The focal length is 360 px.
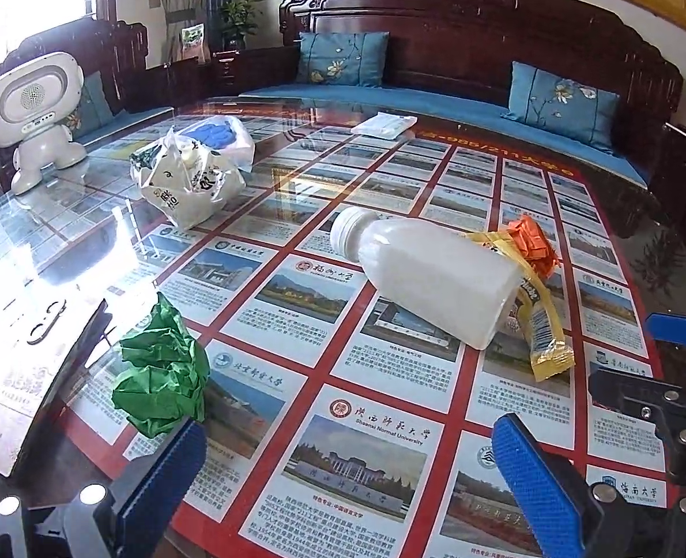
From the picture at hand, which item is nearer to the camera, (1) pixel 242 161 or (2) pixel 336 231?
(2) pixel 336 231

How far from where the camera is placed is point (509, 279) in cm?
19.1

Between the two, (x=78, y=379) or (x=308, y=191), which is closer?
(x=78, y=379)

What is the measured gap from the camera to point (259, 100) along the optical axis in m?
0.934

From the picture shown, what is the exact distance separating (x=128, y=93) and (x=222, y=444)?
212.8cm

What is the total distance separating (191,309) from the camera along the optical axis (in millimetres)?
243

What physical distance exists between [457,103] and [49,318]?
1581mm

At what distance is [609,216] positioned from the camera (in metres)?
0.408

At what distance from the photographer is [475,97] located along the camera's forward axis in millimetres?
1459

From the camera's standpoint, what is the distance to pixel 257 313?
24.0 cm

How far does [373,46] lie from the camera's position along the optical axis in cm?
148.2

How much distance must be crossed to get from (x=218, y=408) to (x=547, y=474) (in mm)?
167

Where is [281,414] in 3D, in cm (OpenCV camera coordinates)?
(-3.4, 7.2, 17.9)

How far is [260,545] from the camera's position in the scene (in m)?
0.123

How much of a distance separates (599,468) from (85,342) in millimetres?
356

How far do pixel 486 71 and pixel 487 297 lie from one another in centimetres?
164.8

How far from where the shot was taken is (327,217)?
0.345 metres

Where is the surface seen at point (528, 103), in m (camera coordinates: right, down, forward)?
(0.760, -0.756, 1.205)

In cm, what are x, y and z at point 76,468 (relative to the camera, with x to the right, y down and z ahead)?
(-15.6, 10.3, 14.0)

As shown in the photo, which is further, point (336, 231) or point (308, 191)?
point (308, 191)

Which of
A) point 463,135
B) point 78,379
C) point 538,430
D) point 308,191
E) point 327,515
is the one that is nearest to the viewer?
point 327,515

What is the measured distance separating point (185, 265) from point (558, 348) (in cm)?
29.2

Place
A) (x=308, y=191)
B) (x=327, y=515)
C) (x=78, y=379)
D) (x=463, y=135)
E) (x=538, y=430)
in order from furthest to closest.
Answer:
(x=463, y=135) > (x=308, y=191) > (x=78, y=379) > (x=538, y=430) > (x=327, y=515)
